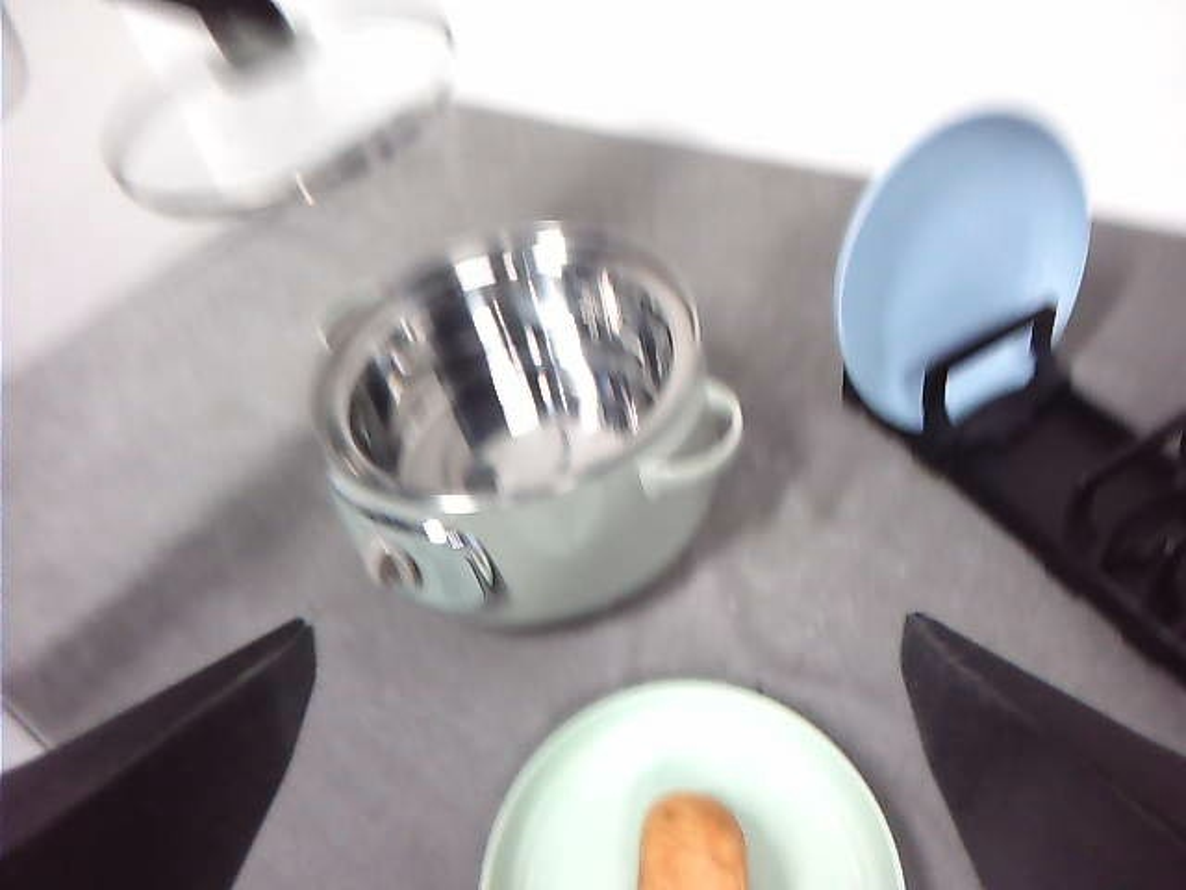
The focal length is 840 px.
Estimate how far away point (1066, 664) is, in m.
0.467
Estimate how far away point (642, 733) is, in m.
0.464
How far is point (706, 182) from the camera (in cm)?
85.4
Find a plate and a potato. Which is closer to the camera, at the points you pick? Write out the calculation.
Plate: pixel (564, 796), depth ≈ 44.9 cm
Potato: pixel (693, 846), depth ≈ 38.4 cm
Depths: 38.4 < 44.9
Closer to the camera: potato
